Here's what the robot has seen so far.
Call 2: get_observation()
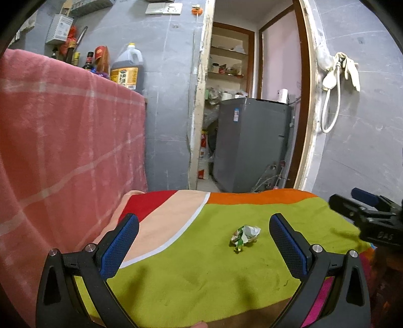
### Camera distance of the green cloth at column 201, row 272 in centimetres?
14.6 cm

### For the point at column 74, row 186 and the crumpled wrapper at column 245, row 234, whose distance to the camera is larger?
The crumpled wrapper at column 245, row 234

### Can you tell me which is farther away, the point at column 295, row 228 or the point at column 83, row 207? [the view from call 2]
The point at column 295, row 228

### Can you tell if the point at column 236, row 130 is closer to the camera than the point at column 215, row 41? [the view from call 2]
Yep

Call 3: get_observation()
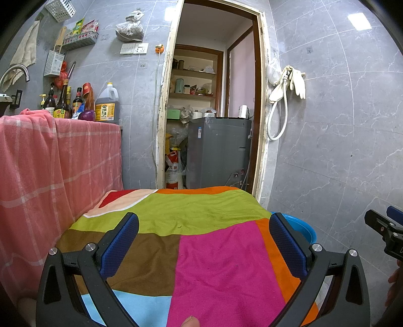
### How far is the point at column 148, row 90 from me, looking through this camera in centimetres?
75.8 cm

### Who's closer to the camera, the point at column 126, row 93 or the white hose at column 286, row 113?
The point at column 126, row 93

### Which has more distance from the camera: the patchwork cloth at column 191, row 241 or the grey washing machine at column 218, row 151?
The grey washing machine

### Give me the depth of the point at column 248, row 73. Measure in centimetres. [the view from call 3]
140.6 cm

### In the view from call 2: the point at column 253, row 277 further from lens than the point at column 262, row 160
Nope

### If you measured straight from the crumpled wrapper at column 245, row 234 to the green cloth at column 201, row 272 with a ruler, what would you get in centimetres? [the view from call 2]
8.3 cm

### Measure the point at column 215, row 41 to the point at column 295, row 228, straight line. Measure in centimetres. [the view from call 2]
228.5 cm

